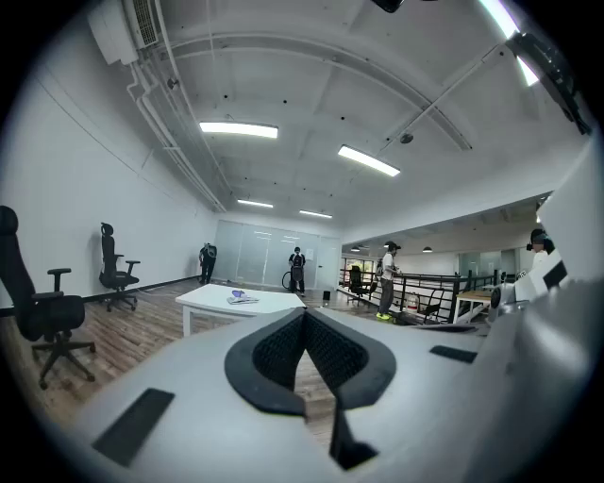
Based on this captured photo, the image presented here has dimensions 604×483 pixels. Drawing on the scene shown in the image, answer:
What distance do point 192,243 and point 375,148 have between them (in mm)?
5464

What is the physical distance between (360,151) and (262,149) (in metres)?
2.389

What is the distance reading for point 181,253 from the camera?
3.187 m

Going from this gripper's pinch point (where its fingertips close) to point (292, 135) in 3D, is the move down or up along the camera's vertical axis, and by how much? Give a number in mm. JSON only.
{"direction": "up", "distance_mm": 2276}

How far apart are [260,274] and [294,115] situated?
15.903 ft

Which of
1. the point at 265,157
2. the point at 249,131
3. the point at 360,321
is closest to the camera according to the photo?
the point at 360,321

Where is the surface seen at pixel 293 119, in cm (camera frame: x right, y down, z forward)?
(-15.6, -227.6, 219.2)

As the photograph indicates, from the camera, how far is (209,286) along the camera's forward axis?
3.785ft

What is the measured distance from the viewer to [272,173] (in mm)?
4068

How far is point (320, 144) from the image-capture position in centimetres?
279.4

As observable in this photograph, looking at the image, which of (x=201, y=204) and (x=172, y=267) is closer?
(x=172, y=267)

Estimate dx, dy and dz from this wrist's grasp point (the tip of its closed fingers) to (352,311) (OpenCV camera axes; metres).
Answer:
(1.173, 1.630, 2.940)

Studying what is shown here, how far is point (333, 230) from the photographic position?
19.737 ft

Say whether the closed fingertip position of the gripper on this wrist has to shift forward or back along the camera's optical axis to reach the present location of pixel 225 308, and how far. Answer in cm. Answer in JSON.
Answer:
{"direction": "forward", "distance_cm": 62.3}

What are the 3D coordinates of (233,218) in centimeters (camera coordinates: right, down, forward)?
(-269.0, -86.9, 522.5)

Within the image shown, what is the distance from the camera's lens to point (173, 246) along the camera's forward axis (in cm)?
281.3

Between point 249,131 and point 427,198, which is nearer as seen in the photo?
point 249,131

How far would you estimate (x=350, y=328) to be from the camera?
0.070 meters

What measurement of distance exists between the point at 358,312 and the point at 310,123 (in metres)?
4.151

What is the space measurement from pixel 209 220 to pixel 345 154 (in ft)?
16.116

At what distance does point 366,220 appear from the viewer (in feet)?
15.005

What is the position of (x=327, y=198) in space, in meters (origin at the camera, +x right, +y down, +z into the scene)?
(0.957, -1.572, 5.154)

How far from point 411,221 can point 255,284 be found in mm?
5223

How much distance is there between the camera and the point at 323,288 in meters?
5.456

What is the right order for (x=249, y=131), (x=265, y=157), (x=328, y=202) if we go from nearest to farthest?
(x=249, y=131) → (x=265, y=157) → (x=328, y=202)

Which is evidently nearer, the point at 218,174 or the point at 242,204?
the point at 218,174

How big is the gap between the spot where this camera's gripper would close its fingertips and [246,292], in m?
1.262
